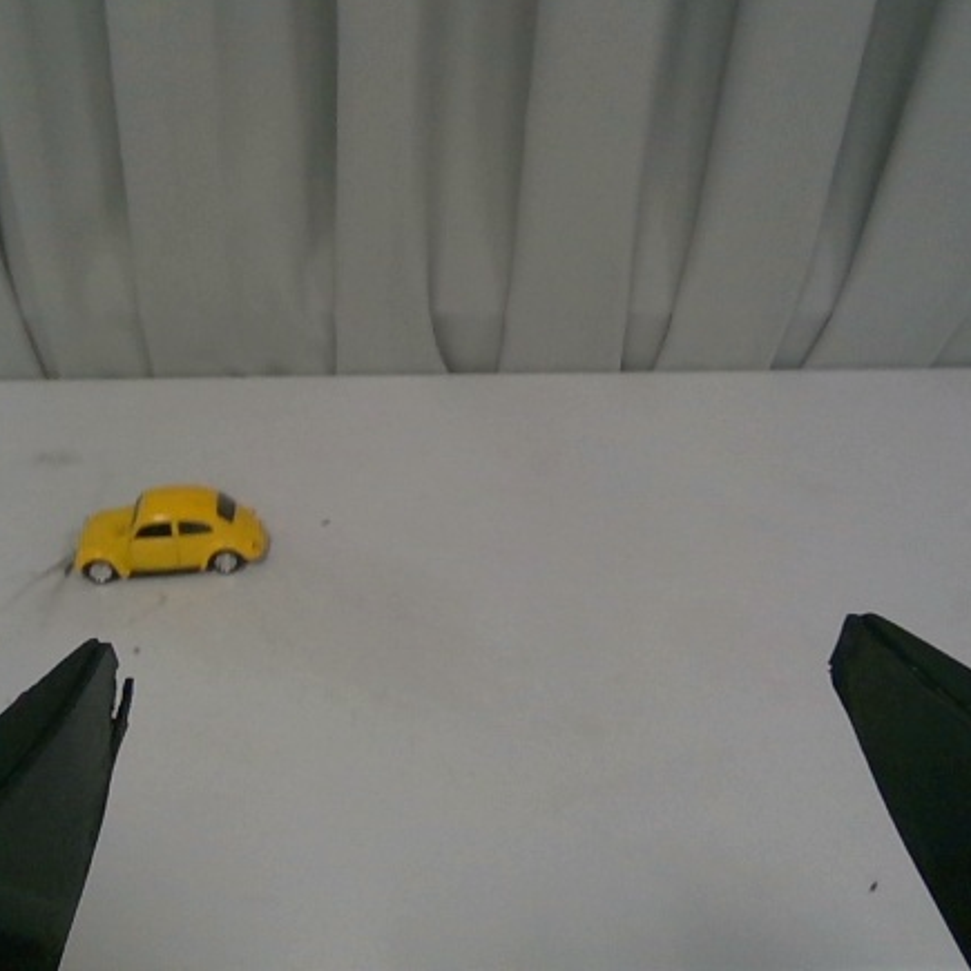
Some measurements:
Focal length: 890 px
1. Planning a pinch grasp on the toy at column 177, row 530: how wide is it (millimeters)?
Around 46 millimeters
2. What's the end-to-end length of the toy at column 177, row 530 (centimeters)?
Around 9.9 centimeters
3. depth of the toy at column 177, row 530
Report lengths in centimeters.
Around 48.7 centimeters
